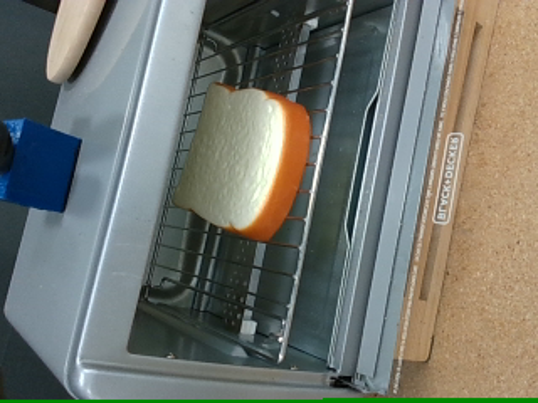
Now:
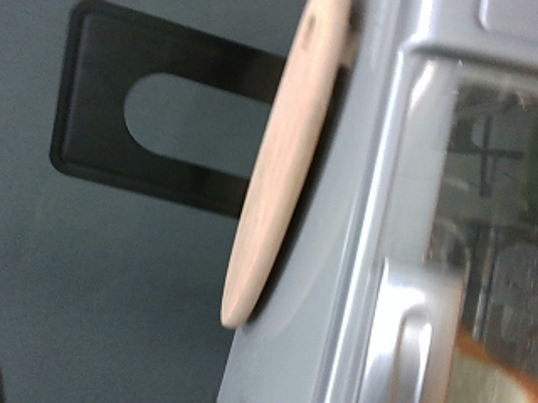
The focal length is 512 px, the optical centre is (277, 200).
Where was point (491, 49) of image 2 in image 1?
out of view
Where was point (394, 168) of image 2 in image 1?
out of view
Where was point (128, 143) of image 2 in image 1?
out of view
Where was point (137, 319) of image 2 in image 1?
out of view
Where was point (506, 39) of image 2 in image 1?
out of view
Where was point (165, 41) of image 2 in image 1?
out of view
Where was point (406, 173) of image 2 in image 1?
out of view
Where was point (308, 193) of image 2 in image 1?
out of view
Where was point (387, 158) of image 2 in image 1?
out of view
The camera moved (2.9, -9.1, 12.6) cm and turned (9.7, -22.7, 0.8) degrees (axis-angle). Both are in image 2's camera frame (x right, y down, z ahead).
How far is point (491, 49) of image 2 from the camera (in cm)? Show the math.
Match in image 1: out of view, so can't triangulate
Estimated depth: about 18.6 cm
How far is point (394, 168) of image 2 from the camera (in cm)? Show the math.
Match in image 1: out of view, so can't triangulate
Estimated depth: about 18.4 cm
